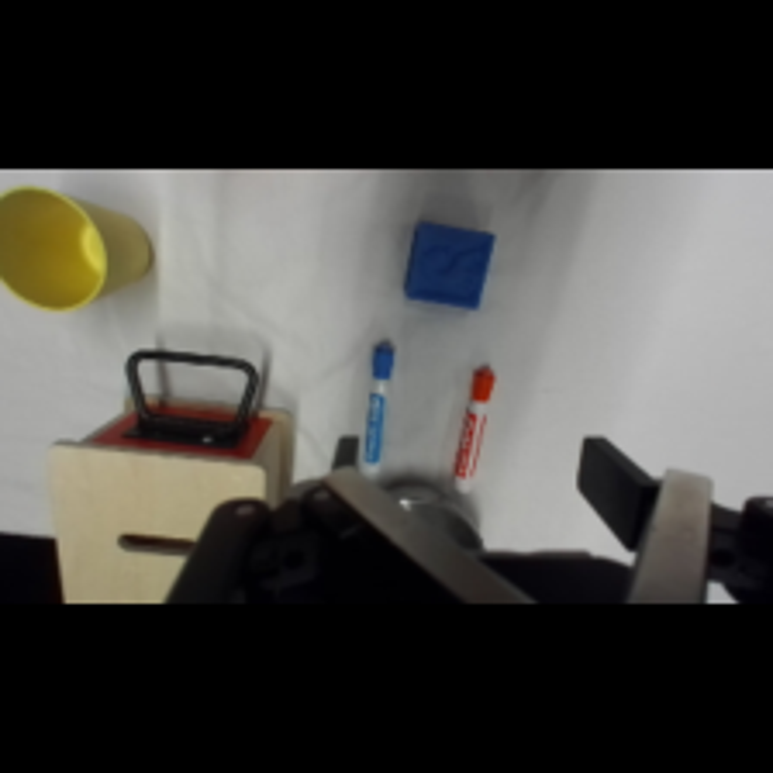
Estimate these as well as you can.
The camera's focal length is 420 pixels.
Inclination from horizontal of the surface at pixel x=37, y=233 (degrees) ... 84
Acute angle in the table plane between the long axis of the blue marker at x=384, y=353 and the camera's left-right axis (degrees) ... 84
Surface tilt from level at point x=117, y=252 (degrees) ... 82
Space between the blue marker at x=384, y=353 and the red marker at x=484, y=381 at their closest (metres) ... 0.070
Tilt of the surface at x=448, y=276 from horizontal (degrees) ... 9
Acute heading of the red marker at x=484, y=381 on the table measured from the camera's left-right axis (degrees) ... 82
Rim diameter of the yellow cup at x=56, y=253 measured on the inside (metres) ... 0.073
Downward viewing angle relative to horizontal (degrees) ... 73
